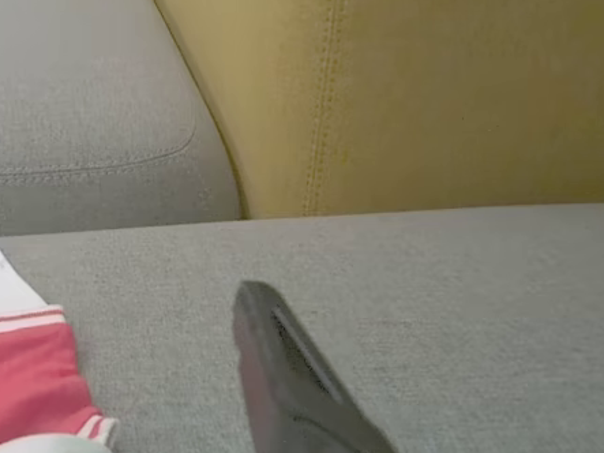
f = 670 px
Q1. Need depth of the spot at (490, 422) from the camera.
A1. It's 23.0 centimetres away.

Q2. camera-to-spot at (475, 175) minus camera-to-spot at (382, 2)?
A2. Roughly 6.2 centimetres farther from the camera.

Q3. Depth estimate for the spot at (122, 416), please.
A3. It's 20.5 centimetres away.

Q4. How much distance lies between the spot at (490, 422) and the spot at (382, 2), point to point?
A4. I get 26.2 centimetres.

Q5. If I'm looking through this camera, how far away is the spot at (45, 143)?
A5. Roughly 47.0 centimetres.

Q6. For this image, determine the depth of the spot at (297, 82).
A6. I'd say 45.8 centimetres.

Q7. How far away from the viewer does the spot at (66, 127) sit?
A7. Close to 48.7 centimetres.

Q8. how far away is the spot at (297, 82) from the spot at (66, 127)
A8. About 17.3 centimetres.

